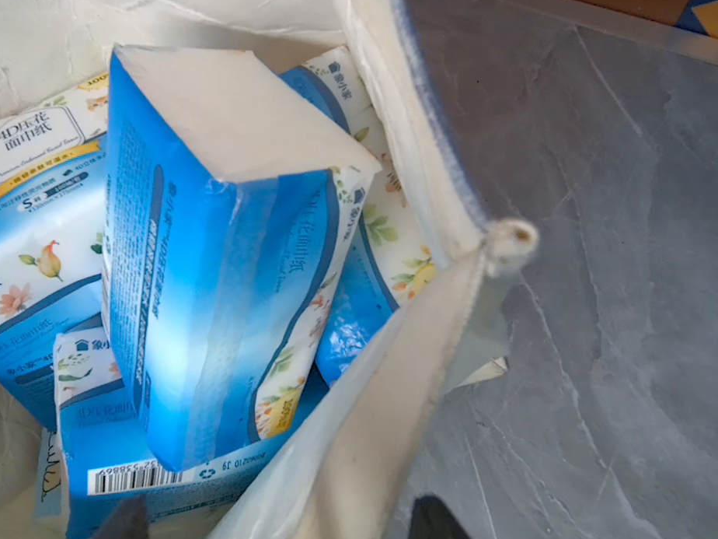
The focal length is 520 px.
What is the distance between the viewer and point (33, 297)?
0.219 metres

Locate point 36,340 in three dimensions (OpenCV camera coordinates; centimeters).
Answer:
(-15.5, 3.2, 23.2)

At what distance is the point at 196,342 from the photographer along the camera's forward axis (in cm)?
17.7

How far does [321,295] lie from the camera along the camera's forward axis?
0.633ft

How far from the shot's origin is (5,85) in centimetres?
22.4

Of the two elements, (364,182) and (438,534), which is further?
(364,182)

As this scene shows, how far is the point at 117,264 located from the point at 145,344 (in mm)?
33

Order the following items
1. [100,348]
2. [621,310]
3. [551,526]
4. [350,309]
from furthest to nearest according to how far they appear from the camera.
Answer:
[621,310]
[551,526]
[100,348]
[350,309]

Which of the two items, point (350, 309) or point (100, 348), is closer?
point (350, 309)

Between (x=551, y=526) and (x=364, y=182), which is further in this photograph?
(x=551, y=526)

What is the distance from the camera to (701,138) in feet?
1.321

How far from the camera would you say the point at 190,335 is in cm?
17.5

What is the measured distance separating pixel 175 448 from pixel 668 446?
0.957ft

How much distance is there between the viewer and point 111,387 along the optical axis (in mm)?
230

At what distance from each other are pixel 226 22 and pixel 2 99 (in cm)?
11.6

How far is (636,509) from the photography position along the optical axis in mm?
343

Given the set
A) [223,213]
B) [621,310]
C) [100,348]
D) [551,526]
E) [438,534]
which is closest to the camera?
[438,534]

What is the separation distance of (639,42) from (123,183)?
0.414 metres

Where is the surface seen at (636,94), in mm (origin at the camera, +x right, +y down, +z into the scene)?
(202, -124, 418)

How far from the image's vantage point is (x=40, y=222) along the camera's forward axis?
0.675ft

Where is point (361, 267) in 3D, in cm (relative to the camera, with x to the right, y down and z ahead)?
(-0.1, -0.1, 21.8)

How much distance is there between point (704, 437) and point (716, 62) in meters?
0.253
